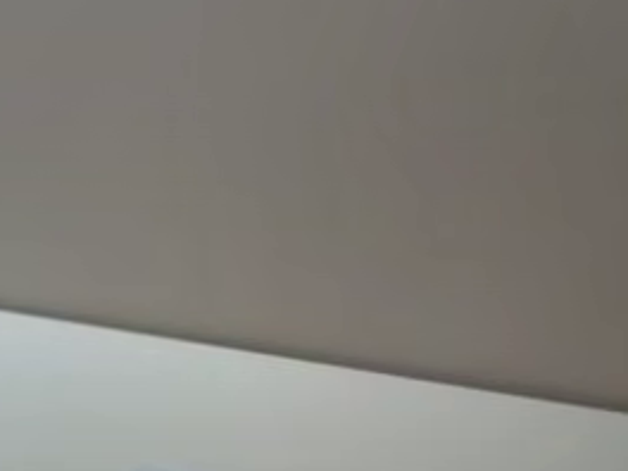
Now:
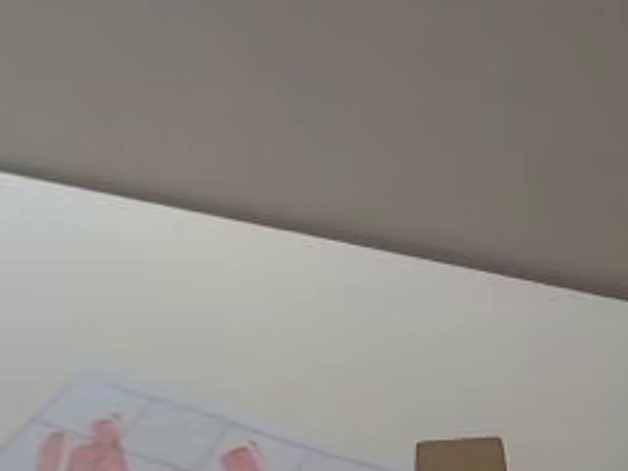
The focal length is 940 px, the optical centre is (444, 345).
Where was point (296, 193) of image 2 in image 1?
[306, 330]
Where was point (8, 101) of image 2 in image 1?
[80, 265]
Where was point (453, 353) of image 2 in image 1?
[429, 445]
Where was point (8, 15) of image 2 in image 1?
[85, 201]
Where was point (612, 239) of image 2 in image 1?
[553, 355]
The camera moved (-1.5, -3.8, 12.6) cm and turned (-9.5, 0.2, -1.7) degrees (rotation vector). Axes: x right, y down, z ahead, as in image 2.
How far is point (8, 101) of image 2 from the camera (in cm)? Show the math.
Match in image 1: (80, 265)
Lens distortion: small
Without the rotation = (80, 265) rotated by (9.5, -0.2, 1.7) degrees = (70, 93)
Shift in x = 70 - 8 = 62 px
Pixels from centre = 70 - 444 = -374 px
Depth = (focal length · move right - pixels from centre · move ahead) / shift = (940 · (-1.5) - (-374) · 12.6) / 62 = (-1410 - (-4712.4)) / 62 = 3302.4 / 62 = 53.3 cm
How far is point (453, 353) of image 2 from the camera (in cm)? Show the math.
Match in image 1: (429, 445)
Lens distortion: small
Without the rotation = (429, 445) rotated by (9.5, -0.2, 1.7) degrees = (425, 288)
Shift in y = 288 - 353 = -65 px
Pixels from centre = 288 - 345 = -57 px
Depth = (focal length · move down - pixels from centre · move ahead) / shift = (940 · (-3.8) - (-57) · 12.6) / (-65) = (-3572 - (-718.2)) / (-65) = -2853.8 / (-65) = 43.9 cm
